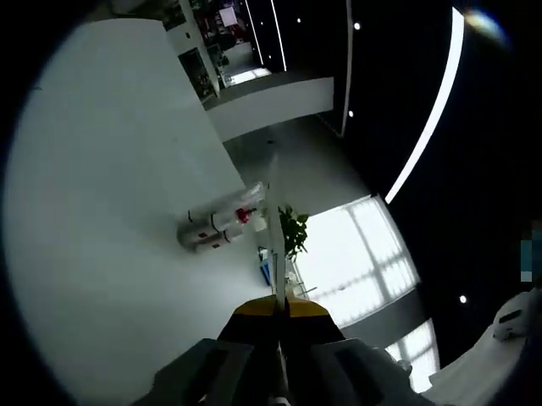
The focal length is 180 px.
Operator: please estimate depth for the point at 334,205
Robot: Around 2647 mm.
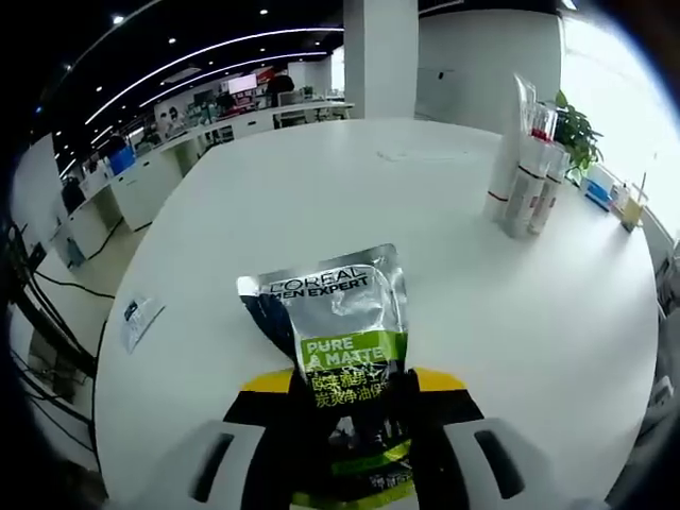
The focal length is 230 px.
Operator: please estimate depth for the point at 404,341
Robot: Around 109 mm.
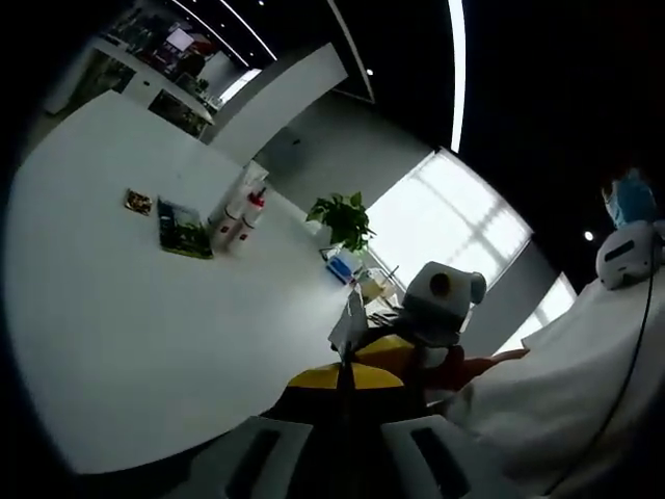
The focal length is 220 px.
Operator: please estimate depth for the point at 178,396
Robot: Around 140 mm.
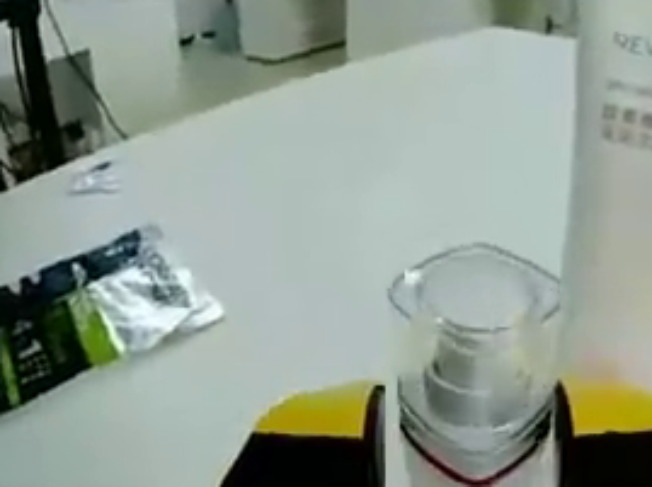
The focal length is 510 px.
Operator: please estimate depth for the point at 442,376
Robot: Around 99 mm.
